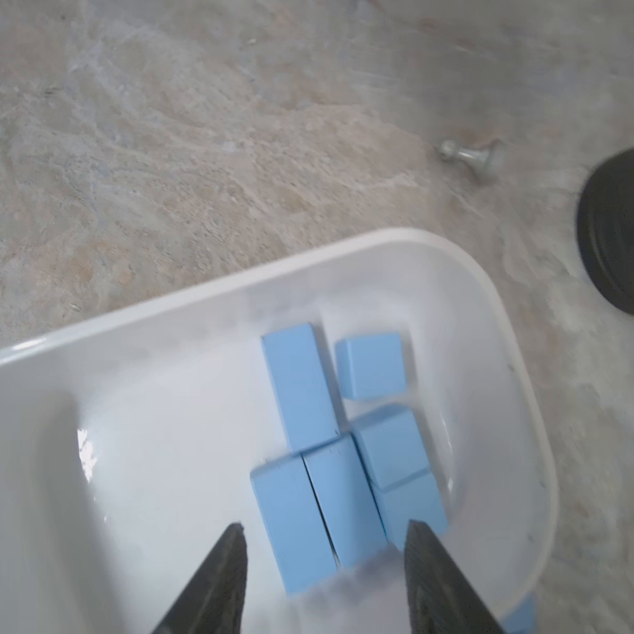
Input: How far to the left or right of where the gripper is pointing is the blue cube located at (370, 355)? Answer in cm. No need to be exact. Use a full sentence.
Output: The arm's lateral step to align the jaws with the blue cube located at (370, 355) is 2 cm right.
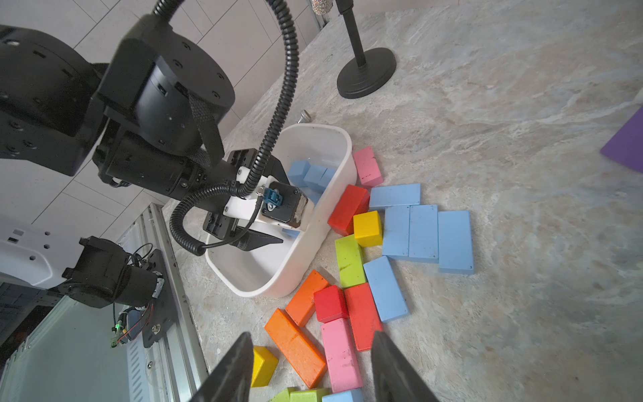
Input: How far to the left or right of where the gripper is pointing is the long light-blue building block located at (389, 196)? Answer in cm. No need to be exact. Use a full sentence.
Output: The arm's lateral step to align the jaws with the long light-blue building block located at (389, 196) is 10 cm right.
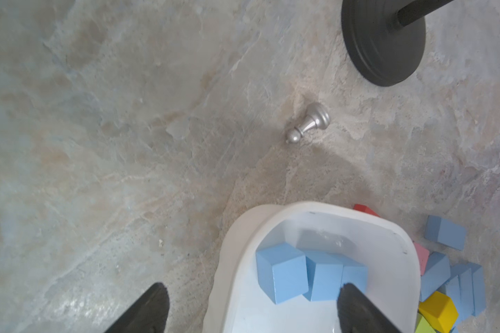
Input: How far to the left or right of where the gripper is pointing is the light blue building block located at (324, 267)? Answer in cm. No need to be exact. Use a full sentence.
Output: The arm's lateral step to align the jaws with the light blue building block located at (324, 267) is 6 cm right.
